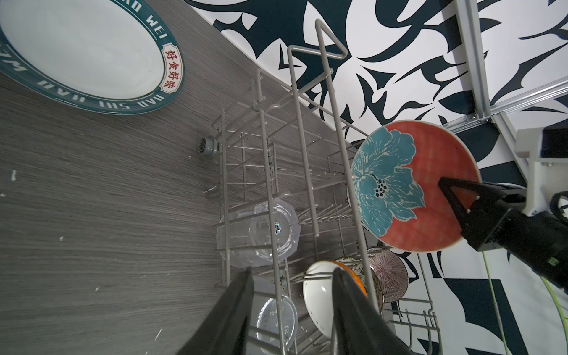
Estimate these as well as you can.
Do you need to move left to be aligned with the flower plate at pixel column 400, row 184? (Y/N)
N.
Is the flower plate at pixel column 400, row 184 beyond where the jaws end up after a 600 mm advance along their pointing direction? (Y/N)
N.
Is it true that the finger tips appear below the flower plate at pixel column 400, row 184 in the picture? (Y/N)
Y.
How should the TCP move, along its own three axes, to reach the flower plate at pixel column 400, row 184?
Right 209 mm, down 102 mm, forward 262 mm.
